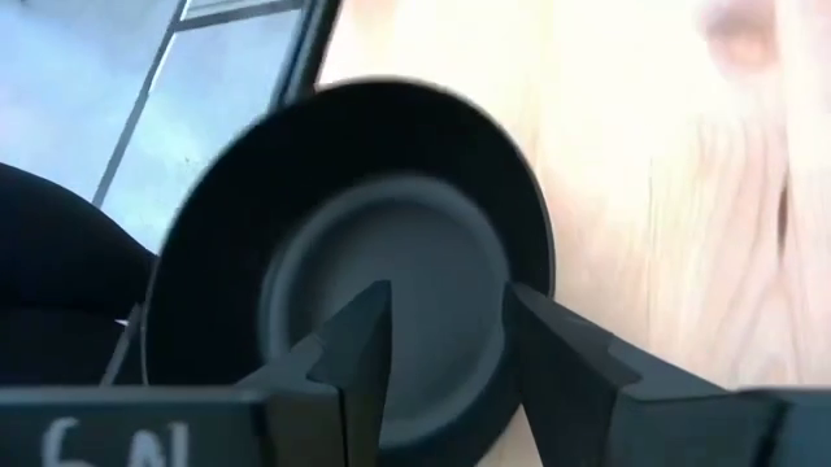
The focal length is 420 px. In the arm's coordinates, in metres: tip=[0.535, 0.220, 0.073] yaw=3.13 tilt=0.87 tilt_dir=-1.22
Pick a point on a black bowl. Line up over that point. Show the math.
Black bowl: at (234, 260)
Going straight down, the gripper lands at: (509, 347)
Gap right in the image ≈ -0.117 m
Gap up in the image ≈ 0.041 m
Image right, in the arm's axes = (cos(yaw), sin(yaw)) = (cos(3.13), sin(3.13)) = (-1.000, 0.012)
Image up, in the arm's axes = (-sin(yaw), cos(yaw)) = (-0.012, -1.000)
Move = gap right × image right + gap up × image up = -0.117 × (-1.000, 0.012) + 0.041 × (-0.012, -1.000) = (0.117, -0.042) m
Target = tip + move = (0.535, 0.220) + (0.117, -0.042) = (0.652, 0.178) m
Length of the move = √(0.117² + (-0.042)²) = 0.124 m
Lined up to begin with (within 0.02 m)? 0.124 ≥ 0.02, so no
